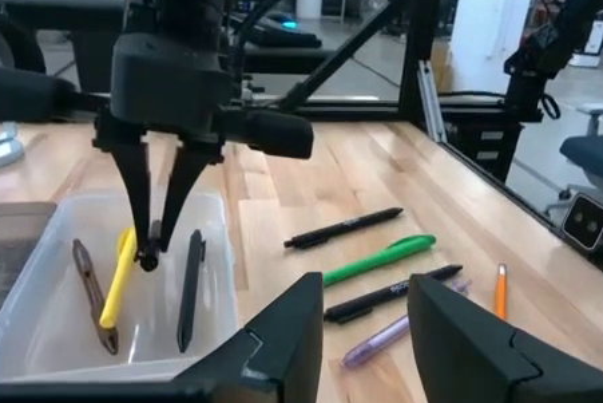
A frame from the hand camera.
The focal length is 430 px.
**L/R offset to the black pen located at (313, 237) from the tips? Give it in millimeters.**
left 25

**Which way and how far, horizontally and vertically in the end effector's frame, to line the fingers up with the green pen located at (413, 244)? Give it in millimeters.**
right 71, then down 113

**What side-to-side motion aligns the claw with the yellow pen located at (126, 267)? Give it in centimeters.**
left 16.2

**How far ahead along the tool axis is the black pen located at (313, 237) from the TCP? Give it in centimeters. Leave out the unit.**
29.1

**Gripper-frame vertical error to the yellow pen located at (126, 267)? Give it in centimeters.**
down 9.2

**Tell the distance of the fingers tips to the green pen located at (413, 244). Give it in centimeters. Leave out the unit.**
31.5

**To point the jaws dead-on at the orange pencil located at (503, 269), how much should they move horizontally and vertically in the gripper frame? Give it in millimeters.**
right 145, then down 120

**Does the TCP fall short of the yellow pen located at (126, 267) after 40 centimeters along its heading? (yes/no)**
No

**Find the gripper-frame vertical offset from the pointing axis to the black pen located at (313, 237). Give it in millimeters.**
down 108

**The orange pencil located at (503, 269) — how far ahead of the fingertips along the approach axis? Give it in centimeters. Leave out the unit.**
24.7

